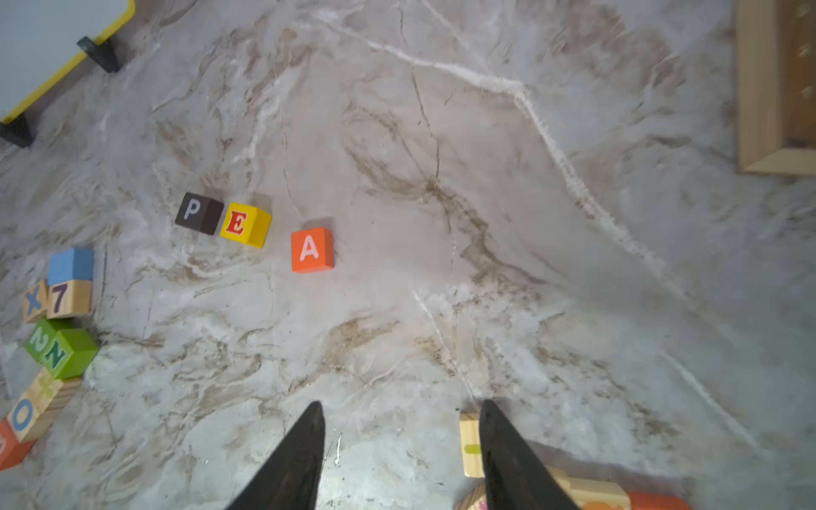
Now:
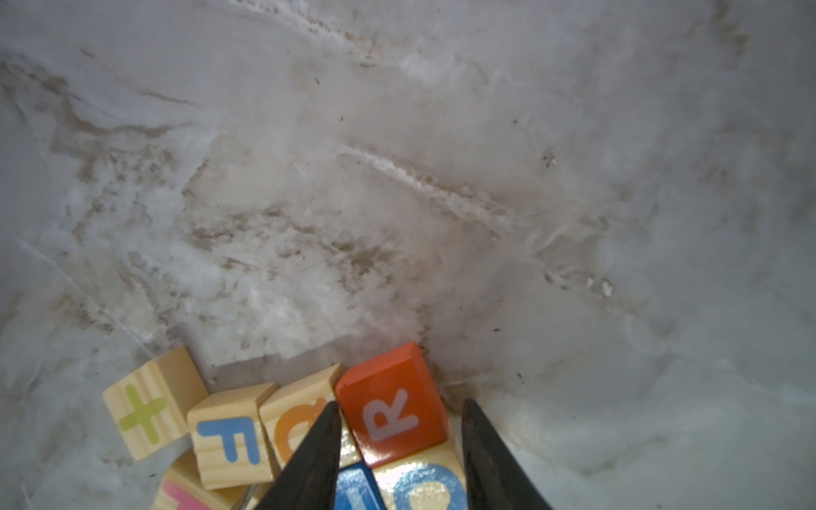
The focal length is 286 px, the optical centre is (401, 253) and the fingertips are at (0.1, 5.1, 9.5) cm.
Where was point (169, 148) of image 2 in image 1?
[540, 293]
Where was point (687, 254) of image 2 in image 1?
out of view
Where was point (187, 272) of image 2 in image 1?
[522, 369]
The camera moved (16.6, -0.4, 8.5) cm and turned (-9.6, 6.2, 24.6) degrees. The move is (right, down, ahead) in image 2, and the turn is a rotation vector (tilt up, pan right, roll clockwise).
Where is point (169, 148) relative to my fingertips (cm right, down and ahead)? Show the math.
Same point in image 1: (540, 293)
Lens distortion: small
With the camera's turn undone = (540, 293) rotated by (9.6, -6.2, -24.6) degrees = (499, 193)
Disparity in x = 499 − 169 = 330 px
Pixels from centre = 499 − 401 = 98 px
Depth = (focal length × move right − pixels from centre × move ahead) / disparity = (286 × 16.6 − 98 × 8.5) / 330 = (4747.6 − 833) / 330 = 3914.6 / 330 = 11.9 cm
Right of the camera ≈ -9.7 cm
Down from the camera ≈ -4.1 cm
Offset = (right, down, depth) − fingertips = (-9.7, -4.1, 11.9) − (0.1, 5.1, 9.5) = (-9.8, -9.2, 2.4) cm
Between the fingers? no
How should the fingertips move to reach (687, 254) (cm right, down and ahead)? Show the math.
Same point in image 1: out of view, so can't triangulate
Depth ≈ 9.5 cm
Right of the camera = (x − centre x) × depth / focal length = (687 − 401) × 9.5 / 286 = 9.5 cm
Down from the camera = (y − centre y) × depth / focal length = (254 − 253) × 9.5 / 286 = 0.0 cm
Offset = (right, down, depth) − fingertips = (9.5, 0.0, 9.5) − (0.1, 5.1, 9.5) = (9.4, -5.1, 0.0) cm
Between the fingers? no
